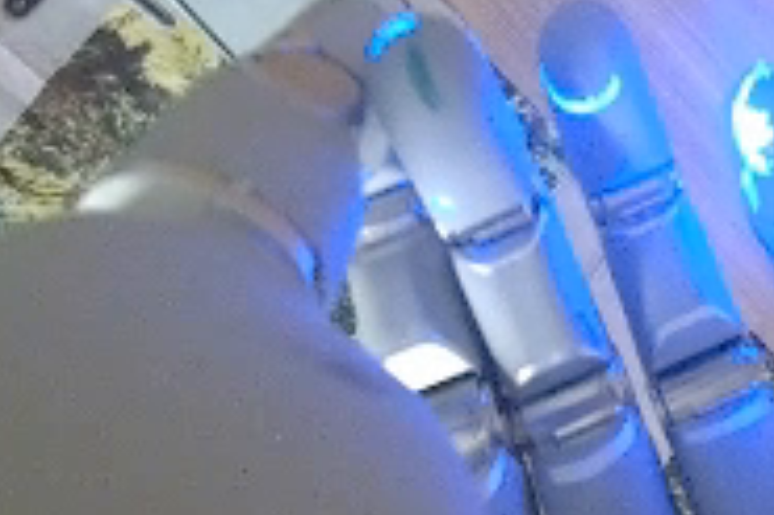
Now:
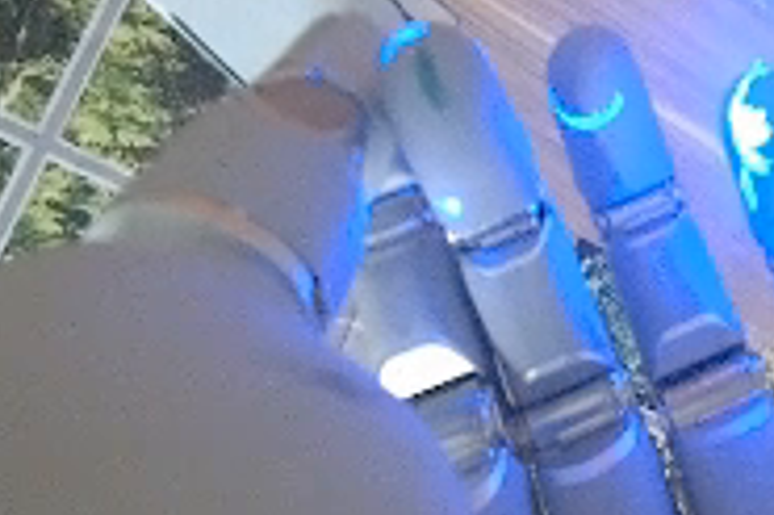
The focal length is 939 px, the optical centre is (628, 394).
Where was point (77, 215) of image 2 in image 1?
hidden
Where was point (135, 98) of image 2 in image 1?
hidden
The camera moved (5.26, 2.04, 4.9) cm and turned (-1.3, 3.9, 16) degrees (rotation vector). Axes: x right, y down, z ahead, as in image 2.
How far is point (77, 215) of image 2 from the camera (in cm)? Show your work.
Match in image 1: hidden, so can't triangulate
Depth by eye ≈ 46.2 cm
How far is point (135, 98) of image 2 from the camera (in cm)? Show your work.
Match in image 1: hidden, so can't triangulate
Depth by eye ≈ 47.5 cm
